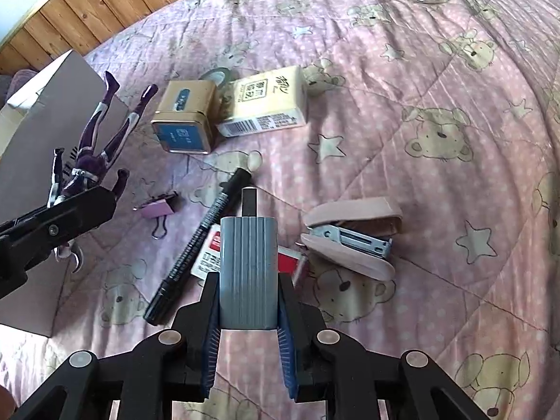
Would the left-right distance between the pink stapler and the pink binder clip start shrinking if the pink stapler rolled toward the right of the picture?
no

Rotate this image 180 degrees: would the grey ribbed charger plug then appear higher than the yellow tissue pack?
yes

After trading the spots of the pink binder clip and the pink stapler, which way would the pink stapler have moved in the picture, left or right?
left

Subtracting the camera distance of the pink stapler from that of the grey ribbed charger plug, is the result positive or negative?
negative

